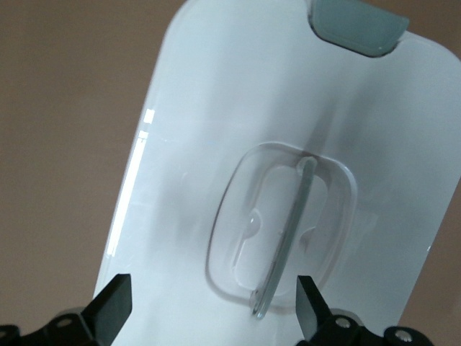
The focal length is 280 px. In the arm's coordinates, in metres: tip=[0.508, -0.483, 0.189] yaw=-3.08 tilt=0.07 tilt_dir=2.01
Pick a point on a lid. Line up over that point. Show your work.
Lid: pixel (209, 144)
Going straight down, the gripper lands at: (217, 247)
Gap right in the image ≈ -0.003 m
Gap up in the image ≈ 0.078 m
Image right, in the arm's axes = (cos(yaw), sin(yaw)) = (cos(-3.08), sin(-3.08)) = (-0.998, -0.062)
Image up, in the arm's axes = (-sin(yaw), cos(yaw)) = (0.062, -0.998)
Move = gap right * image right + gap up * image up = -0.003 * (-0.998, -0.062) + 0.078 * (0.062, -0.998) = (0.008, -0.078) m
Target = tip + move = (0.508, -0.483) + (0.008, -0.078) = (0.516, -0.561) m
Distance to move = sqrt(0.008^2 + (-0.078)^2) = 0.078 m
Lined up to begin with (within 0.02 m)? 0.078 >= 0.02, so no
